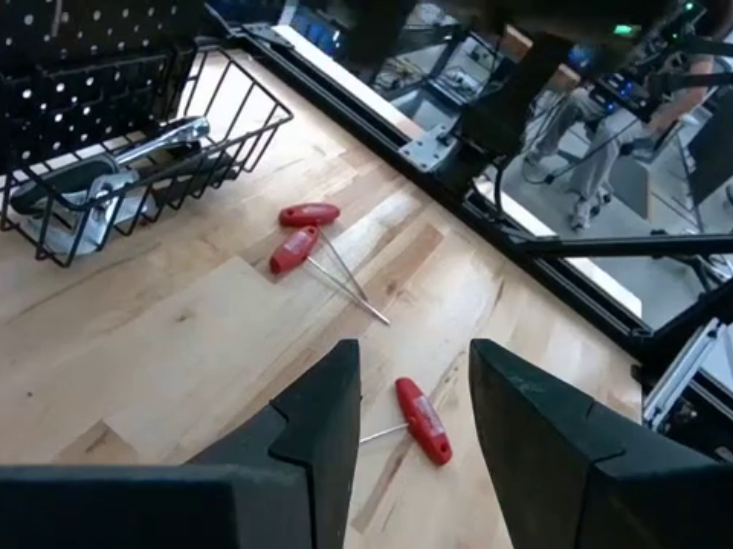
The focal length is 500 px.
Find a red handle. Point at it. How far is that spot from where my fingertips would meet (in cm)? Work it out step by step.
Where the fingertips would meet: pixel (421, 365), depth ≈ 11.0 cm
Red handle: pixel (425, 426), depth ≈ 40.1 cm
Ahead = object depth − fingertip depth = 40.1 − 11.0 = 29.1 cm
Right of the fingertips ≈ 3.0 cm
Down from the fingertips ≈ 10.1 cm
Total distance = √(ahead² + right² + down²) = √(29.1² + 3.0² + 10.1²) = 30.9 cm
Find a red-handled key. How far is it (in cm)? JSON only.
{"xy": [306, 214], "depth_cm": 51.0}
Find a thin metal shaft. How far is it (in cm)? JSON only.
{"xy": [313, 261], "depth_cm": 49.0}
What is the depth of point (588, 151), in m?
3.325
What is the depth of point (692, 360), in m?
0.611
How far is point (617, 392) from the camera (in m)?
0.600
